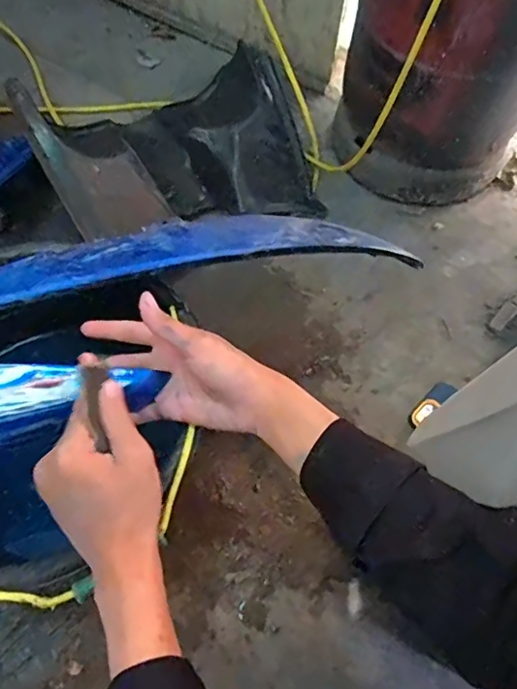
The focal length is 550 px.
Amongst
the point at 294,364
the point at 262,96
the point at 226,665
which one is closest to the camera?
the point at 226,665

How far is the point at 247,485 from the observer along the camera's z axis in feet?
2.315

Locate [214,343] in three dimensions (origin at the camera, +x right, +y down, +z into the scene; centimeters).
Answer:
(-3.5, -0.1, 43.5)

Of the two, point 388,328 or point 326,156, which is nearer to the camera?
point 388,328

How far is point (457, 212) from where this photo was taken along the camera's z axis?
93.4 cm

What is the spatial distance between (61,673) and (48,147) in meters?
0.667

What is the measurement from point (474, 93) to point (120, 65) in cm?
73.1

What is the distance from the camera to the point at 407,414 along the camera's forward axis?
765 millimetres

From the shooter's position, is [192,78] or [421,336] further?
[192,78]

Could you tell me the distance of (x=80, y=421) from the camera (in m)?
0.393

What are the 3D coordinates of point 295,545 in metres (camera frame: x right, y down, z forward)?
(0.045, 0.248, 0.686)

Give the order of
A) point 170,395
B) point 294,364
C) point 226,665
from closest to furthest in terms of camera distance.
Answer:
point 170,395
point 226,665
point 294,364

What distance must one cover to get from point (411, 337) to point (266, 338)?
0.215m

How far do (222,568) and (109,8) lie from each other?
48.18 inches

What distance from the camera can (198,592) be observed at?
0.654 metres

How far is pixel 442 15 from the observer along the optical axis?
0.667m

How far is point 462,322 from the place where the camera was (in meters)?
0.831

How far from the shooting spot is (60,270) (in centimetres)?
48.4

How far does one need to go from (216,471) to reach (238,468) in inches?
1.09

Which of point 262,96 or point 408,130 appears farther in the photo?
point 262,96

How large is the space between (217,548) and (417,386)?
0.355 metres

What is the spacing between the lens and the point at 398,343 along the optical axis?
0.816 meters

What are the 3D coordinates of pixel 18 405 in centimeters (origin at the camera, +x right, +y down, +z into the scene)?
(-18.7, 4.8, 42.8)
